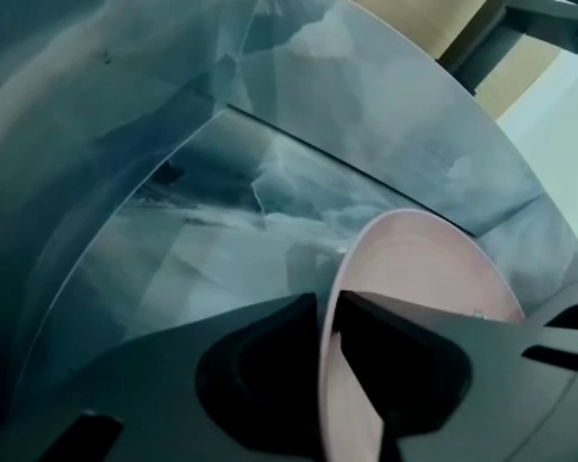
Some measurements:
Less than 9 cm from the camera: is that where pixel column 440, row 152 is?
no
Estimate the real-world distance between pixel column 271, row 162 and pixel column 392, row 11. I need it in centimeters. Answer in a sentence.
The segment joining pixel column 271, row 162 and pixel column 392, row 11 has a length of 25.2 cm.
If I'm looking through this camera, how far away is pixel column 463, row 223? I need it in centimeters. Answer in a sentence.
Along the camera's viewing axis, pixel column 463, row 223 is 23.9 cm out.
camera to pixel column 451, row 121 distance pls
I need it in centimeters. Answer in a sentence.
Pixel column 451, row 121 appears at a camera distance of 13.7 cm.
Is pixel column 191, row 33 more remote from the camera than pixel column 271, row 162?
no
